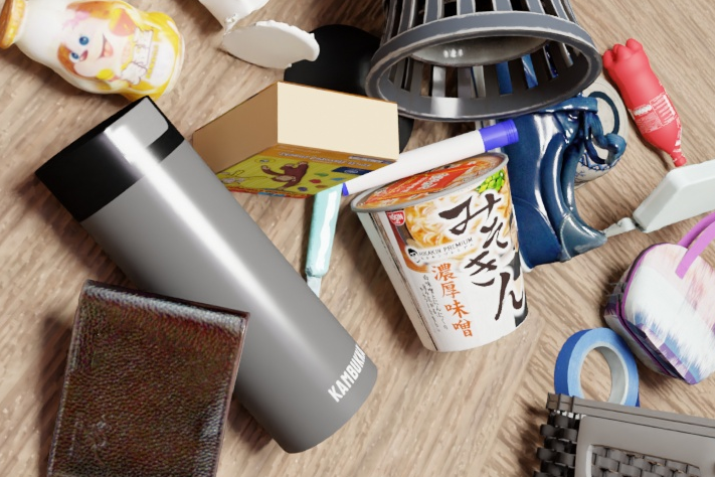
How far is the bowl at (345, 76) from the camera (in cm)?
72.4
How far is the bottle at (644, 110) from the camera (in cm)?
94.5
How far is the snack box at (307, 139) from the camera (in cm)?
62.6
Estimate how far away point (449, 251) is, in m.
0.642
